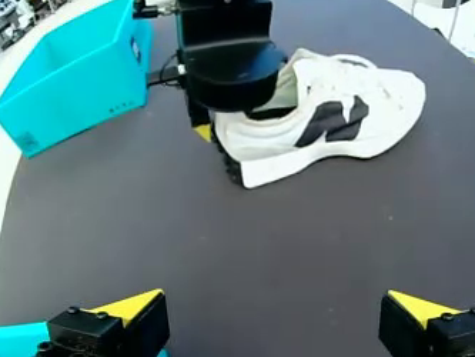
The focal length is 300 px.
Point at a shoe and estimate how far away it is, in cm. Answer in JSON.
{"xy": [338, 106], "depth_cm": 32.3}
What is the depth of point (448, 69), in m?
0.481
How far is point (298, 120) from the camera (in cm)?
31.3
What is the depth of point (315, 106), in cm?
31.1
